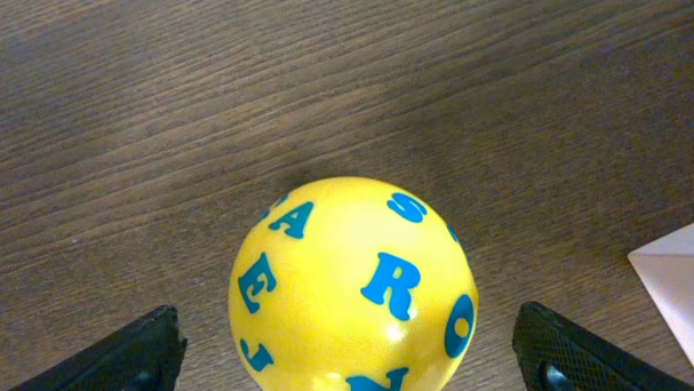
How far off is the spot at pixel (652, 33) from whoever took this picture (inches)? 5.5
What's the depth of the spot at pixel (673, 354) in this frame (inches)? 4.9
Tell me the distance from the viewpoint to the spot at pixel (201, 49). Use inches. 6.4
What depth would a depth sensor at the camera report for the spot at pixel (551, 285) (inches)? 5.2
